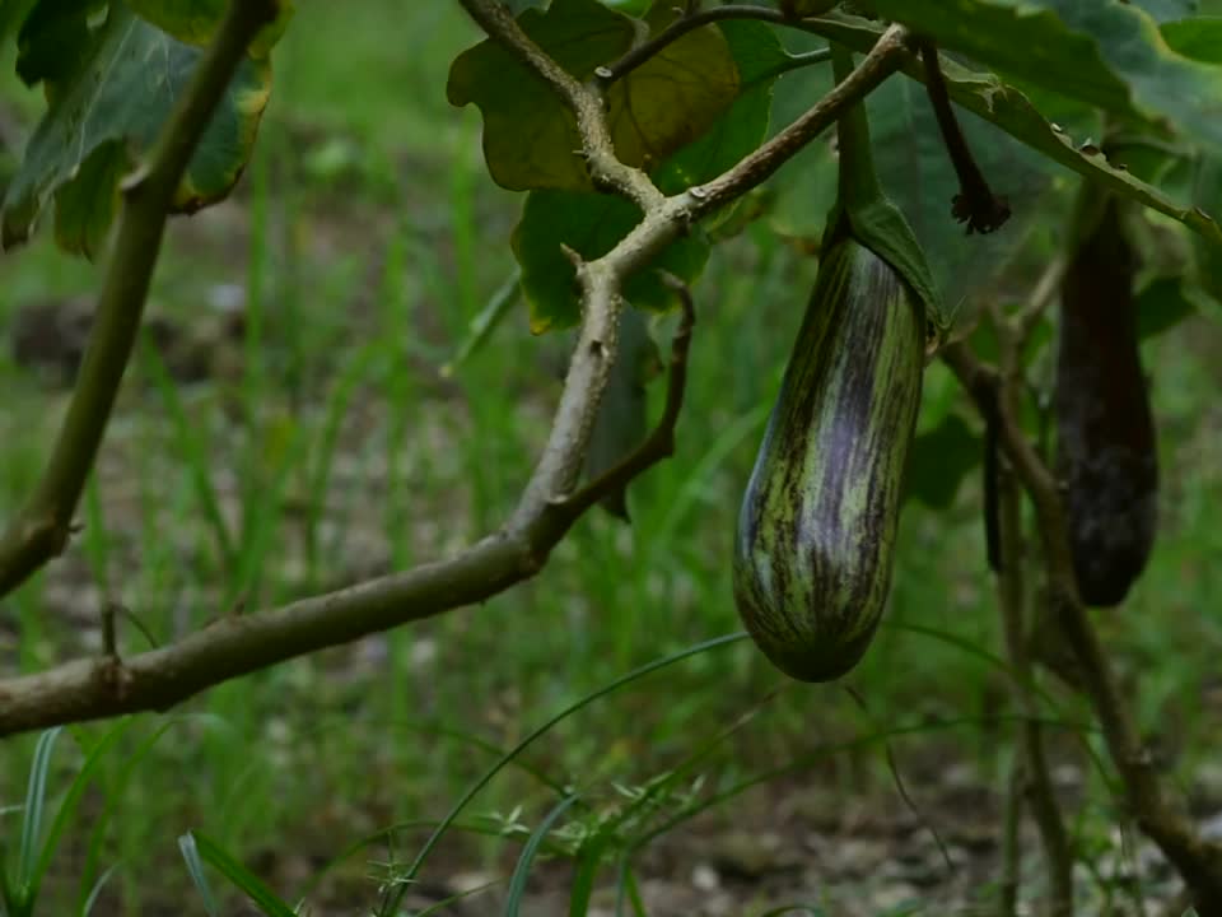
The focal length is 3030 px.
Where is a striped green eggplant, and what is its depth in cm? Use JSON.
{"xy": [833, 469], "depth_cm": 97.0}
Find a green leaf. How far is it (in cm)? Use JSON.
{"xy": [1030, 126], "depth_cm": 97.7}
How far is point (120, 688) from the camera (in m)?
0.90
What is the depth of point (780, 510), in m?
0.97
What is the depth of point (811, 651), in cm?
95.3
